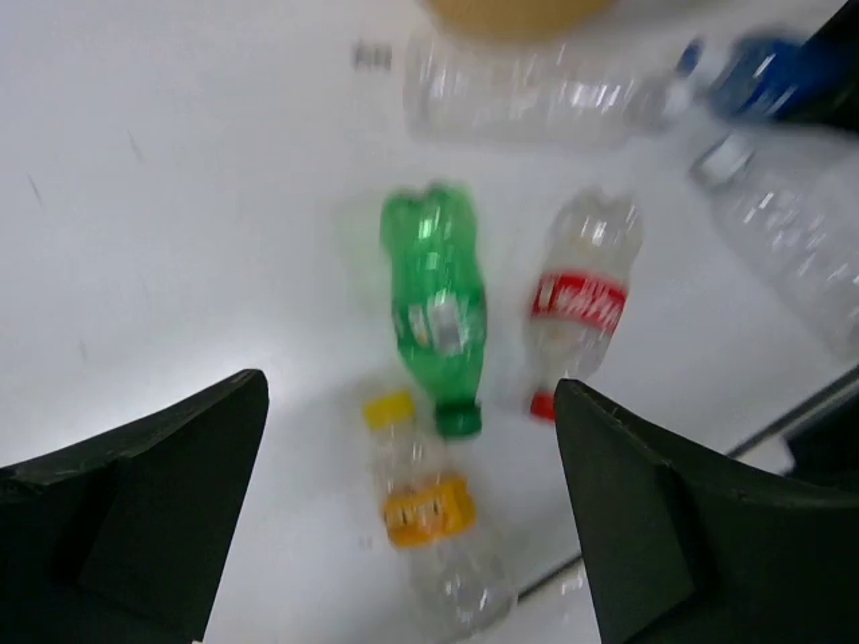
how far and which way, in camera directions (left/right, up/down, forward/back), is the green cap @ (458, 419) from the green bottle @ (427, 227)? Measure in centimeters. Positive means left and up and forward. [-2, -12, 2]
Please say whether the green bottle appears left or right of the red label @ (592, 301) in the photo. left
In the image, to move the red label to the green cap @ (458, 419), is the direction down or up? down
